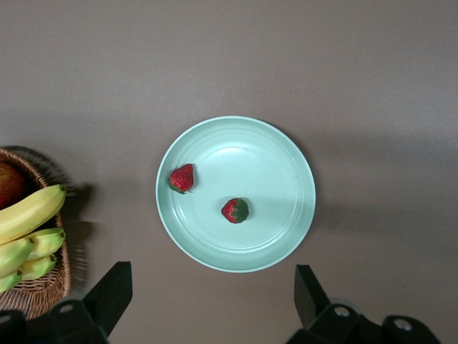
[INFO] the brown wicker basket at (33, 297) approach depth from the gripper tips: 0.266 m
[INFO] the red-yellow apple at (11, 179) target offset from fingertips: 0.288 m left, 0.038 m up, 0.213 m forward
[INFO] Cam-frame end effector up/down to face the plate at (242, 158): up
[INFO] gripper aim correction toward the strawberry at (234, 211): 0.014 m right, 0.004 m up
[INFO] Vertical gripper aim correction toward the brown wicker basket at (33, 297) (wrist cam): down
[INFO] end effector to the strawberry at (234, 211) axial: 0.172 m
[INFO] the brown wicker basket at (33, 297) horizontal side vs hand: left
